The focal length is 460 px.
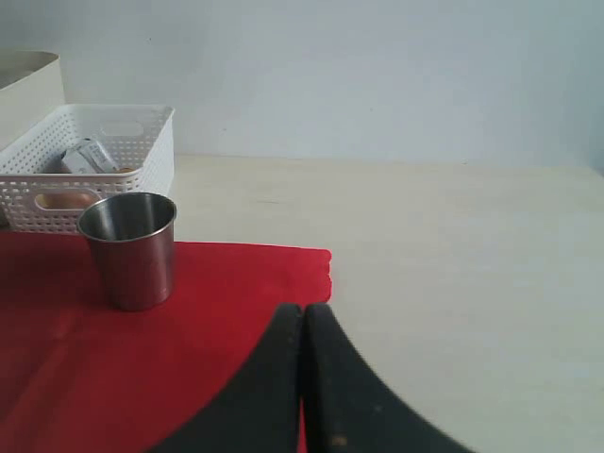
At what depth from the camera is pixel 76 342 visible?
0.36 metres

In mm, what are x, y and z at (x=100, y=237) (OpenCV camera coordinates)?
(-171, 25, 399)

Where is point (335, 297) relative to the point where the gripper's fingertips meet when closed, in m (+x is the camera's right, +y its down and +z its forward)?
(0.030, 0.049, 0.309)

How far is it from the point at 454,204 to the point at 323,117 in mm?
216

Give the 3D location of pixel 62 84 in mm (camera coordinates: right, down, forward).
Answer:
(-306, -159, 604)

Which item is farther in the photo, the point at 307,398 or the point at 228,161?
the point at 228,161

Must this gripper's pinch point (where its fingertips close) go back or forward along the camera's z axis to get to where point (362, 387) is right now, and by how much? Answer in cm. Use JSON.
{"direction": "back", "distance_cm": 4.1}

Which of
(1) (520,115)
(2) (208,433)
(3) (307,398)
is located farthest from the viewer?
(1) (520,115)

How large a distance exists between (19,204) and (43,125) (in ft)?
0.49

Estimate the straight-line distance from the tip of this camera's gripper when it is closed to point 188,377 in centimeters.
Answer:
24.5

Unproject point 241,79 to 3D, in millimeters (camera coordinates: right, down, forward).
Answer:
(-82, -175, 638)

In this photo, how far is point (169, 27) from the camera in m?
0.61

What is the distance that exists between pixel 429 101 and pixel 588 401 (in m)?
0.42

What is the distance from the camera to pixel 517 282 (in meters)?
0.46

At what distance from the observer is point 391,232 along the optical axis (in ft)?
1.73

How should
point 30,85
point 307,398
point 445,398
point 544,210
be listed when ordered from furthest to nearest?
point 544,210, point 30,85, point 445,398, point 307,398

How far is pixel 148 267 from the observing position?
0.38m

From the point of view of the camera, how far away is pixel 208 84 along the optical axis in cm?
64.5

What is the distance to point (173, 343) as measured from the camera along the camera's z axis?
0.36m

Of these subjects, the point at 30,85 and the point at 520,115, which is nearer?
the point at 30,85

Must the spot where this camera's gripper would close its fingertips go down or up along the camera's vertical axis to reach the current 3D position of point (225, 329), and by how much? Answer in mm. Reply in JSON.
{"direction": "down", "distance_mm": 64}

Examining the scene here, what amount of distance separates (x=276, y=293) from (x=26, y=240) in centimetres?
25.3

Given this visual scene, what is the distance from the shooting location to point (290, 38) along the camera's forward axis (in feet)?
1.98

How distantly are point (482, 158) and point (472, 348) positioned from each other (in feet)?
1.24

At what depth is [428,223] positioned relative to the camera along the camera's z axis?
0.55 metres

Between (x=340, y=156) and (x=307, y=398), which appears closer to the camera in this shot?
(x=307, y=398)

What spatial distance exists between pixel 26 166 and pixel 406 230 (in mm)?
427
